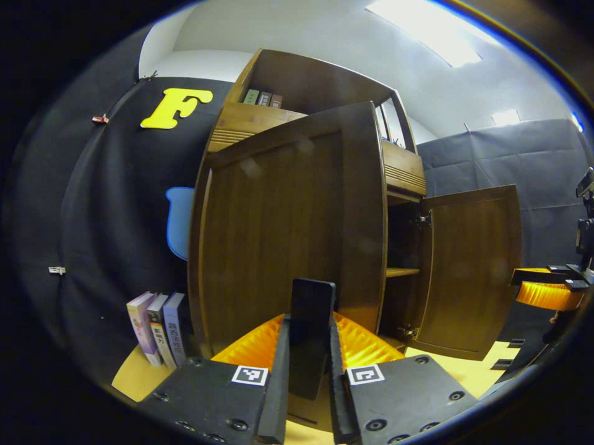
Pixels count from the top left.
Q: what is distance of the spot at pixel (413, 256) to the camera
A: 50.2 cm
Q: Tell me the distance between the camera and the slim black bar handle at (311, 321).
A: 10.3 cm
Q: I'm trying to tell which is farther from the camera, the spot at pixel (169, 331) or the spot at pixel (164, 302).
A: the spot at pixel (164, 302)
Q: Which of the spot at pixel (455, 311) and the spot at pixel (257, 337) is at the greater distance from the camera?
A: the spot at pixel (455, 311)
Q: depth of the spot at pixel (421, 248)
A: 47.5 cm
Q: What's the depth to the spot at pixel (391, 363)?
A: 5.8 cm
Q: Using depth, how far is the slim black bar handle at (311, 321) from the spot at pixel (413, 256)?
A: 52.1 cm
